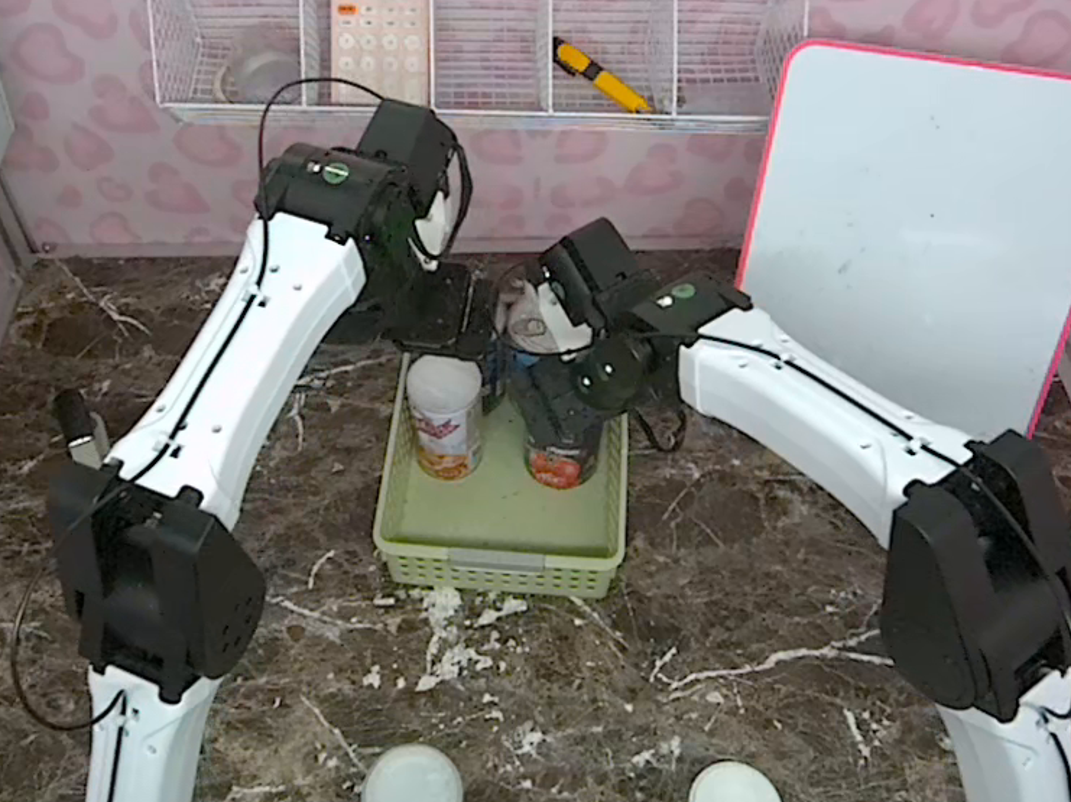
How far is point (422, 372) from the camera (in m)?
0.969
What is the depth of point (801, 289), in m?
0.947
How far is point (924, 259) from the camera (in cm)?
92.1
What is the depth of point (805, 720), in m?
0.888
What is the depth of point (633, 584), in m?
0.966
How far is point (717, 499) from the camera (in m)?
1.026
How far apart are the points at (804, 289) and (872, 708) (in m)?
0.355
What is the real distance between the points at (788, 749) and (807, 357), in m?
0.396
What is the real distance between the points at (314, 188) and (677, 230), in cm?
70.5
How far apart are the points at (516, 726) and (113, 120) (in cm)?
73.7
